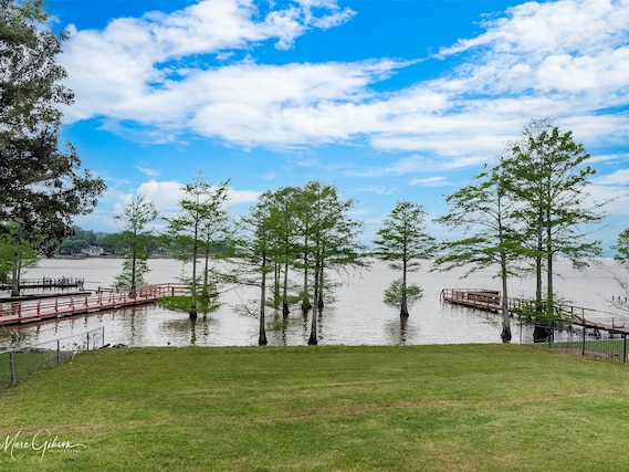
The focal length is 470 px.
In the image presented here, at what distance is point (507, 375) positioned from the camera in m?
14.7

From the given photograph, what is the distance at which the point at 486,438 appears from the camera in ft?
28.7

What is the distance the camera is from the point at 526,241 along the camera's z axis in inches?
1080

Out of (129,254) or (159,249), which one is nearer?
(159,249)

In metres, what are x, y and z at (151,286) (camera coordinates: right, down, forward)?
(-17.61, 5.52, 51.82)

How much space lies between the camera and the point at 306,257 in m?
28.7

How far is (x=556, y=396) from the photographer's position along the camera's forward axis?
1188 cm

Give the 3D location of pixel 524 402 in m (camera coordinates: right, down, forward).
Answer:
(5.05, 4.01, 11.21)

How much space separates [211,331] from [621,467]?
27.5 m

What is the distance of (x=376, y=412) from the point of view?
10.4 m

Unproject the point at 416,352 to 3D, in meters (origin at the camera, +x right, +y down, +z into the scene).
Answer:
(4.29, 4.89, 19.79)

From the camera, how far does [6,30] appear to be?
1358 centimetres

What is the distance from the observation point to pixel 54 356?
54.9 feet

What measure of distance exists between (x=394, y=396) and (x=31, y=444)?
25.5 ft

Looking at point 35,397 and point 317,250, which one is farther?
point 317,250

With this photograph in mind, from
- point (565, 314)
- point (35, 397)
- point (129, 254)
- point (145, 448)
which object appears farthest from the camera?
point (129, 254)

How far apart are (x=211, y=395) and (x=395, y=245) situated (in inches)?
1261

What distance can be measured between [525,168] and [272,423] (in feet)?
73.6

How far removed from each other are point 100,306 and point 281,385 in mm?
33532

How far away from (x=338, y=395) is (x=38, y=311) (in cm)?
3137

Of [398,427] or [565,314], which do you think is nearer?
[398,427]

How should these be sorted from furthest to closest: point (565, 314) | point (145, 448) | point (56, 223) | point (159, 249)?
point (159, 249) → point (565, 314) → point (56, 223) → point (145, 448)

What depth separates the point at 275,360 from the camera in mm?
17346
